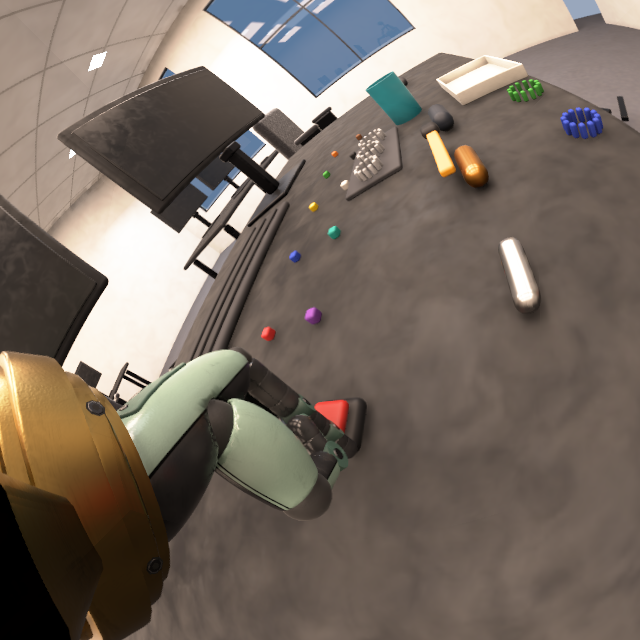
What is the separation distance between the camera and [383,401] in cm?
15.8

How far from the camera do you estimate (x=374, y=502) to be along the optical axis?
0.12 m

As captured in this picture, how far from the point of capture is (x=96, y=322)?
376.6 cm

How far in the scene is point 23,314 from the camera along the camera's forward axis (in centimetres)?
25.2

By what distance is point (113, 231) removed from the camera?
427.6cm

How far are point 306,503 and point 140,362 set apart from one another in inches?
206.88

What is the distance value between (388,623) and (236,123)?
1.02 meters

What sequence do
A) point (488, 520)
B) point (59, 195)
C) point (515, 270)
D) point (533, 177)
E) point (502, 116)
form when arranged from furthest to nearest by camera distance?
point (59, 195), point (502, 116), point (533, 177), point (515, 270), point (488, 520)

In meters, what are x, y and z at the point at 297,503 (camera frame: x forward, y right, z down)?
(0.073, -0.007, 0.056)

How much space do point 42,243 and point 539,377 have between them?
0.61m

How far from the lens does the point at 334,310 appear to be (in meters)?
0.24

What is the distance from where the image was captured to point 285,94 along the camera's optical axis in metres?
2.99

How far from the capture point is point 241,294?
1.377ft

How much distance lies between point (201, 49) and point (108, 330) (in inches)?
185.80

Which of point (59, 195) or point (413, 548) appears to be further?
point (59, 195)

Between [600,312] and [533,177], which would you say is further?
[533,177]

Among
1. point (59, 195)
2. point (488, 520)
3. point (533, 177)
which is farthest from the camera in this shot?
point (59, 195)

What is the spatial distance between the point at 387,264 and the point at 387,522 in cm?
18.7

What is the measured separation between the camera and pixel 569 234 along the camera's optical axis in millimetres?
113

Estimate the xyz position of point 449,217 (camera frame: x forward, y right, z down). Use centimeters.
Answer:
(19.8, 10.3, -8.2)

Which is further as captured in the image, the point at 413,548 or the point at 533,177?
the point at 533,177

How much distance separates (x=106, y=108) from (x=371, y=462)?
2.738 ft

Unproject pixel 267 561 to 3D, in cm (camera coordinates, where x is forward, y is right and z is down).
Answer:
(14.1, -3.6, 16.6)
